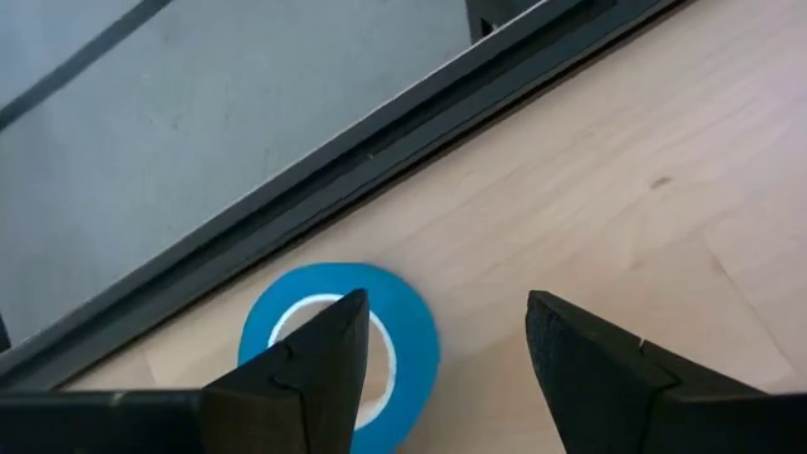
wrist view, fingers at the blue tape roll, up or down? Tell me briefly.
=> I'd say down.
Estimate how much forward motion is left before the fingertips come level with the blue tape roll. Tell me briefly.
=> The blue tape roll is 0.7 in ahead.
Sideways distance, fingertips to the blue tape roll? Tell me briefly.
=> 0.5 in left, more or less.
